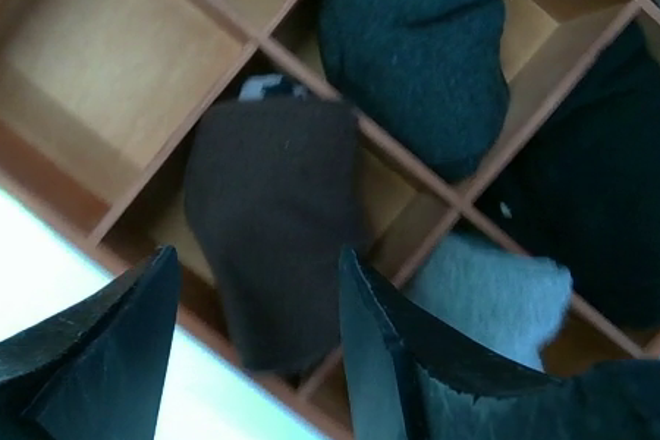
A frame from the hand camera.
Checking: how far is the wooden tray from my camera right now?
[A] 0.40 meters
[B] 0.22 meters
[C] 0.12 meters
B
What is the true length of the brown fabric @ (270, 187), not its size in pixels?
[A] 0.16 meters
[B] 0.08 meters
B
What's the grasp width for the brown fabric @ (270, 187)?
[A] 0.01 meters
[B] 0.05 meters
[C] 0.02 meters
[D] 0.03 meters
B
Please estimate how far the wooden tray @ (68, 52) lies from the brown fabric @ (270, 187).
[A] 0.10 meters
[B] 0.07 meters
A
